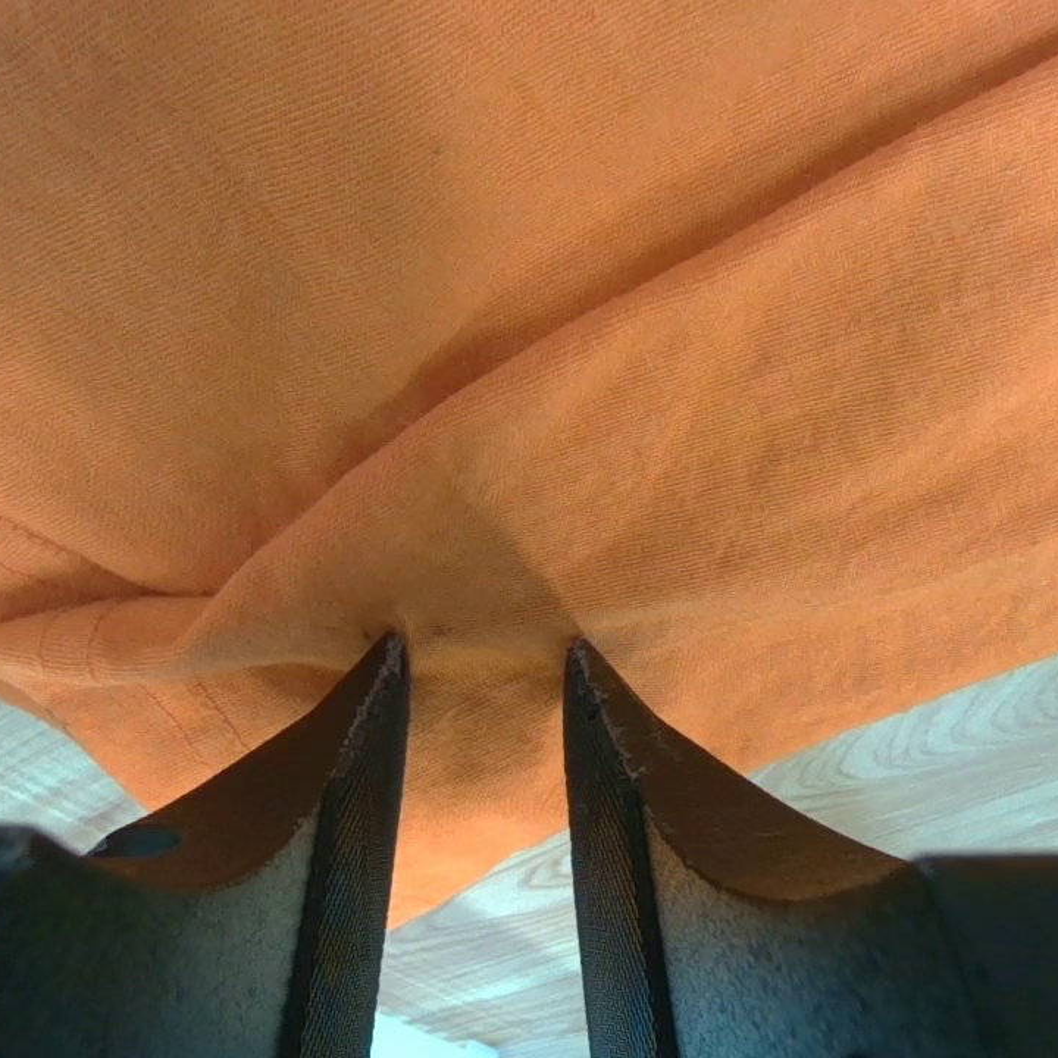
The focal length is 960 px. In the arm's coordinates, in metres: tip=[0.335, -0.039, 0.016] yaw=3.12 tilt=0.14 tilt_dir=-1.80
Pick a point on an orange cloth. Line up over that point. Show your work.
Orange cloth: pixel (800, 343)
Going straight down, the gripper lands at: (484, 660)
Offset right in the picture: about 0.038 m
Offset up in the picture: about 0.055 m
Picture right, in the arm's axes = (cos(yaw), sin(yaw)) = (cos(3.12), sin(3.12)) = (-1.000, 0.022)
Picture up, in the arm's axes = (-sin(yaw), cos(yaw)) = (-0.022, -1.000)
Move = offset right * picture right + offset up * picture up = 0.038 * (-1.000, 0.022) + 0.055 * (-0.022, -1.000) = (-0.039, -0.054) m
Goal = tip + move = (0.335, -0.039) + (-0.039, -0.054) = (0.296, -0.093) m
Length of the move = sqrt((-0.039)^2 + (-0.054)^2) = 0.067 m
Lined up already (within 0.02 m)? 0.067 >= 0.02, so no
